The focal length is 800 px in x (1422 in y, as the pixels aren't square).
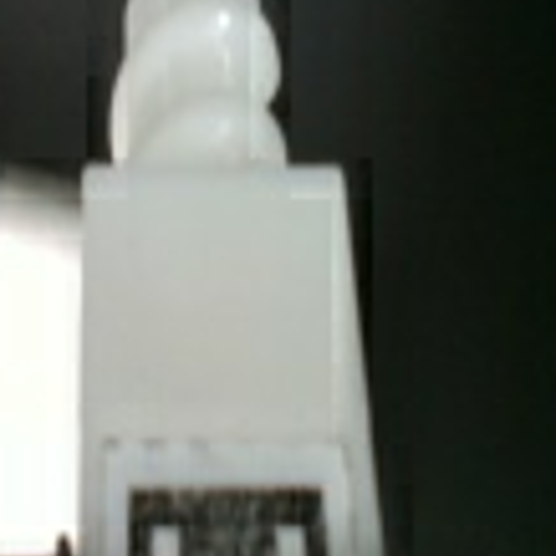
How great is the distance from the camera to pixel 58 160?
0.710ft

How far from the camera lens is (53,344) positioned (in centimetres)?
21.7

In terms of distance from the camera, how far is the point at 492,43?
0.248m

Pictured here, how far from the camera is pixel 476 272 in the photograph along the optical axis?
255 millimetres

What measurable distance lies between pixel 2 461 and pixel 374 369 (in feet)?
0.361

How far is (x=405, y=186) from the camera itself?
246 mm

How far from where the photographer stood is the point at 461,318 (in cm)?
25.5

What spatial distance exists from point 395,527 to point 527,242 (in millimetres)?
64

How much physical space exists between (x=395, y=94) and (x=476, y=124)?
0.026 m

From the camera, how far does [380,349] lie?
249 mm

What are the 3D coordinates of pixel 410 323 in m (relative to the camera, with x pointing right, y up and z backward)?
(0.039, -0.008, -0.251)

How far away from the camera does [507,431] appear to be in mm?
264

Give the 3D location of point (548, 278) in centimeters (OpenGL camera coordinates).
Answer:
(8.2, 0.0, -26.1)

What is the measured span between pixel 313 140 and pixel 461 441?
0.236ft

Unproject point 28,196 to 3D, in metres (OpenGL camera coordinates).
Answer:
(-0.068, 0.012, -0.214)

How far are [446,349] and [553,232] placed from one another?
1.54 inches

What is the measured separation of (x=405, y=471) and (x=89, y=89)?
116 millimetres

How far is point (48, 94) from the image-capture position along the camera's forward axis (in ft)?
0.701
